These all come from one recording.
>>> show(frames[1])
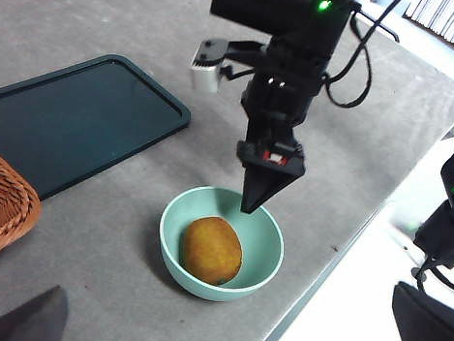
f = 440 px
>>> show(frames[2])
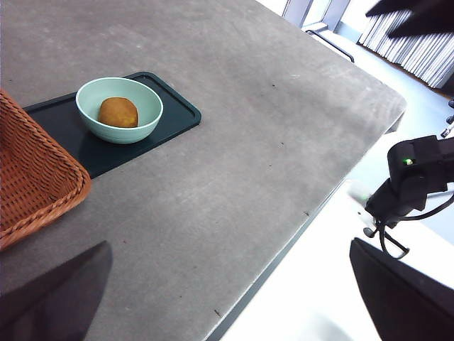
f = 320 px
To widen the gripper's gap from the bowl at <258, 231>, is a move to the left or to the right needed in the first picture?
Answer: left
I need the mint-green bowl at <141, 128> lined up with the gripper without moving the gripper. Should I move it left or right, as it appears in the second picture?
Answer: right
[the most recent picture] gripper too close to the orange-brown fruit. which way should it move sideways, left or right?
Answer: right
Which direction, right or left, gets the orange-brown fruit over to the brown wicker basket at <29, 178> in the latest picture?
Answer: left
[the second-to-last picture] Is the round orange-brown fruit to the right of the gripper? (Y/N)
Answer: N
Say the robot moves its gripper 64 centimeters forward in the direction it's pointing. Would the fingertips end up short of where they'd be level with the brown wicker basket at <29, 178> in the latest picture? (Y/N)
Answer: N
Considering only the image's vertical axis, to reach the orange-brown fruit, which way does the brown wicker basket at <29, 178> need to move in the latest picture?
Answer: up
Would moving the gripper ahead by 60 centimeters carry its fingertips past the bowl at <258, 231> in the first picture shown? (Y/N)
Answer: Y
